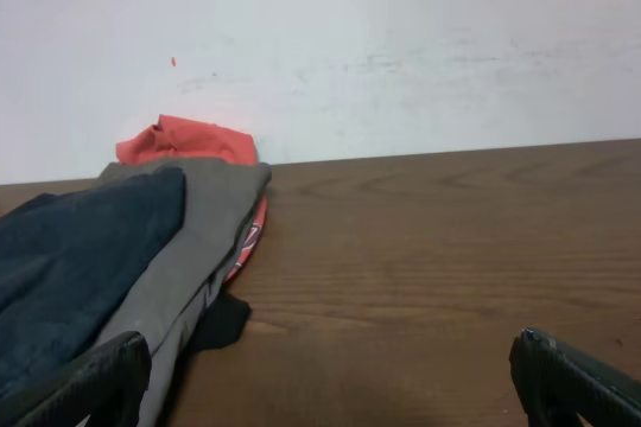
From the wrist camera, does the grey cloth at x=175, y=291 show up left or right of the gripper? Reply in plain English.
=> To grasp the grey cloth at x=175, y=291, the jaws have to slide left.
Quick one: fingertip distance to the navy cloth at x=45, y=271? Reply in plain English.
=> Distance from the claw tips to the navy cloth at x=45, y=271 is estimated at 35.1cm.
Along the approach axis only, how far from the fingertips to the grey cloth at x=175, y=291? Reply in plain English.
=> The axial distance from the jaws to the grey cloth at x=175, y=291 is 18.0cm.
